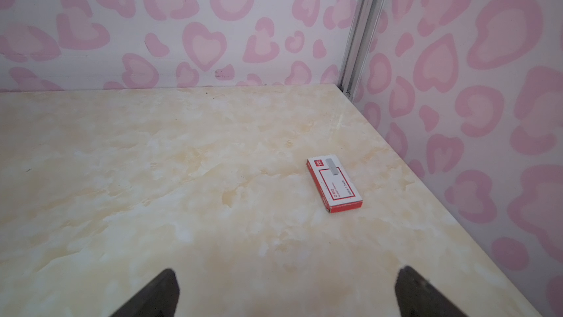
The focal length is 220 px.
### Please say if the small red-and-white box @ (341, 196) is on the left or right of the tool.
right

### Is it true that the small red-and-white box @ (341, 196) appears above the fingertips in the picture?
yes

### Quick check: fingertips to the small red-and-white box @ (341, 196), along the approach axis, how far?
13.3 cm

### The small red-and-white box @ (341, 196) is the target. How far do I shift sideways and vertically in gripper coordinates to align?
right 5.9 cm, down 5.7 cm

